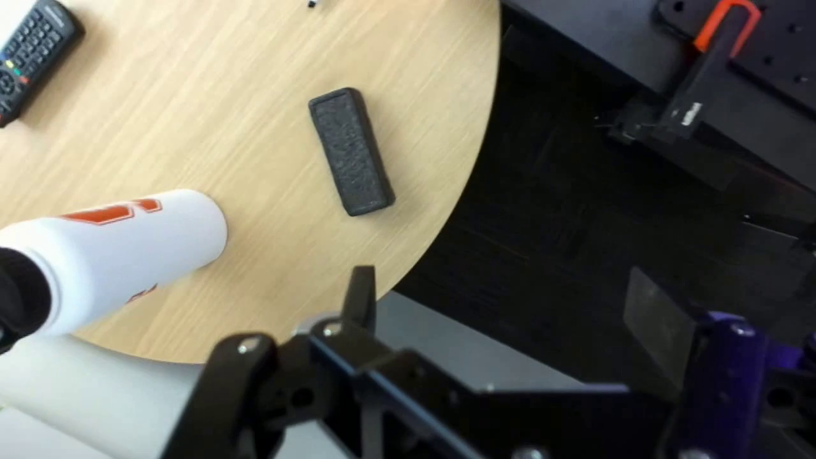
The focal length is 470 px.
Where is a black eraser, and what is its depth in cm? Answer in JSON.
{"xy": [338, 107], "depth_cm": 45.5}
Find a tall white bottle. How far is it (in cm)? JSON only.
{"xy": [89, 259], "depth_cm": 34.3}
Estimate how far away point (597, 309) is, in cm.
133.3
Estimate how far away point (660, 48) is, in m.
0.36
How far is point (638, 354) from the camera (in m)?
1.34
